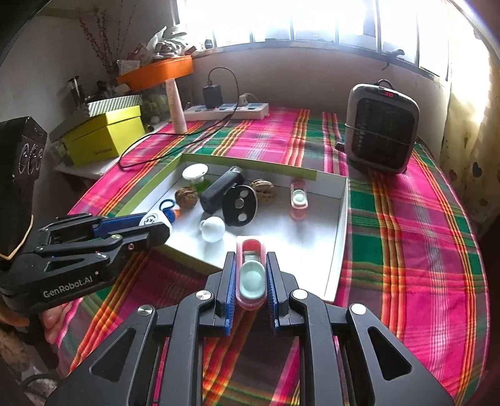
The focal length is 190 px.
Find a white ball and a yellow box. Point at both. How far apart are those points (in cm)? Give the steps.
White ball: at (212, 227), depth ≈ 18.6 cm
Yellow box: at (106, 143), depth ≈ 38.5 cm
Difference in the image plane ≈ 39.2 cm
Depth difference = 38.5 - 18.6 = 19.9 cm
Total distance = √(difference in the image plane² + depth difference²) = √(39.2² + 19.9²) = 44.0 cm
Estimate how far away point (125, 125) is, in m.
0.414
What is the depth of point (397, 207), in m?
0.203
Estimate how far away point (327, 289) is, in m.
0.138
